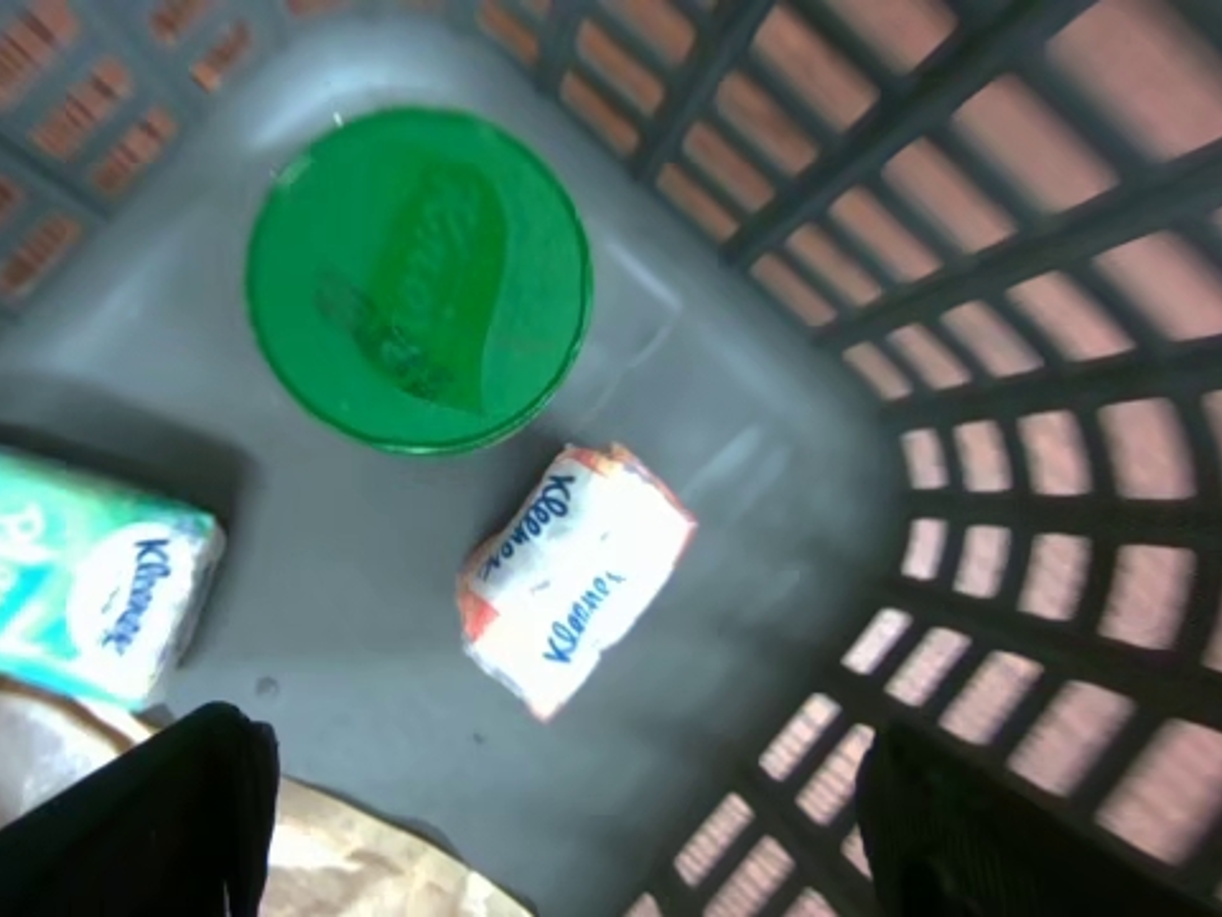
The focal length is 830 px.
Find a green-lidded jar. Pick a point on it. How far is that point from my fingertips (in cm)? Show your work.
Where the fingertips would meet: at (549, 753), depth: about 9.5 cm
Green-lidded jar: at (421, 276), depth: about 15.6 cm
Forward = object depth - fingertip depth = 15.6 - 9.5 = 6.1 cm
Right of the fingertips: about -2.5 cm
Down from the fingertips: about -6.8 cm
Distance = sqrt(forward^2 + right^2 + down^2) = sqrt(6.1^2 + (-2.5)^2 + (-6.8)^2) = 9.5 cm
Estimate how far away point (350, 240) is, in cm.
15.4
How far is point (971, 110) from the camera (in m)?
0.133
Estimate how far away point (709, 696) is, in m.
0.245
